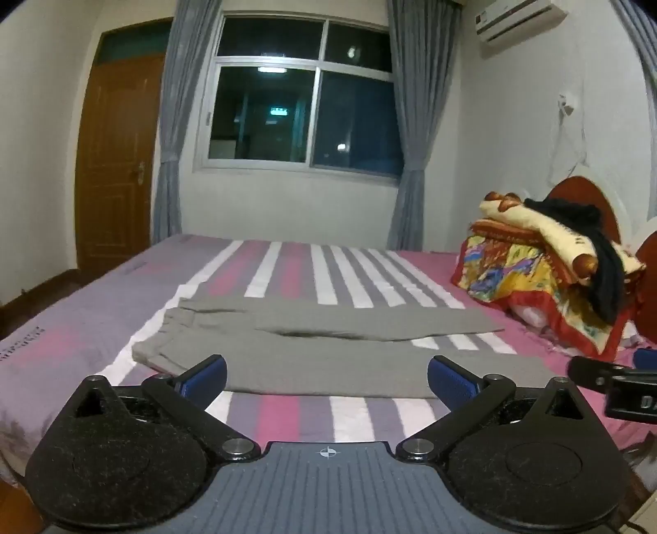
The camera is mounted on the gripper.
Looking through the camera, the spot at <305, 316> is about 67 cm away.
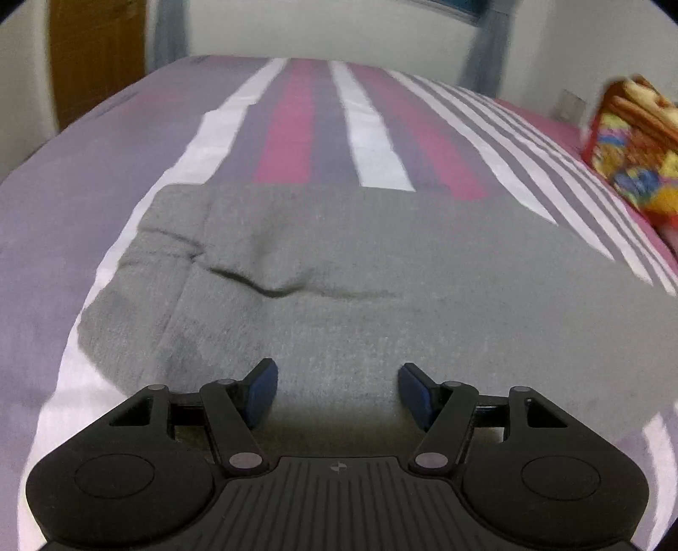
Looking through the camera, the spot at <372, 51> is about 123 cm away.
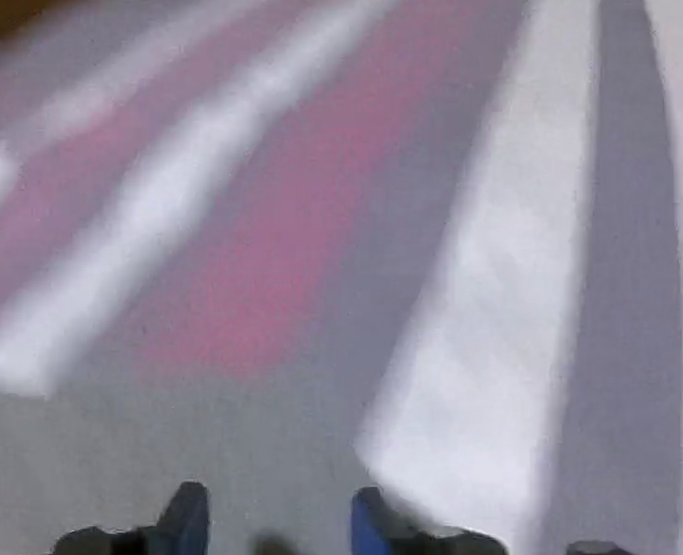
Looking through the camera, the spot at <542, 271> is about 22 cm away.
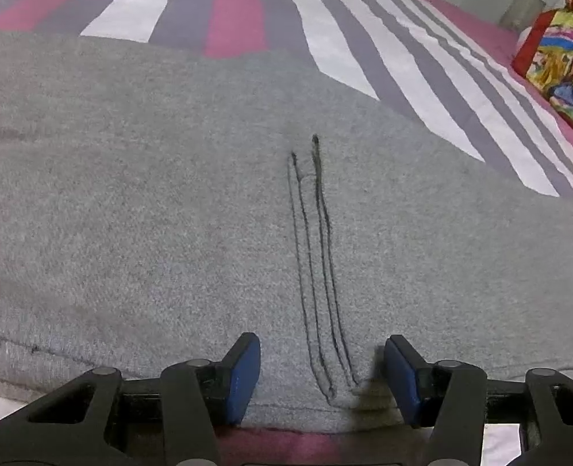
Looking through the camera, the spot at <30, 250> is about 13 cm away.
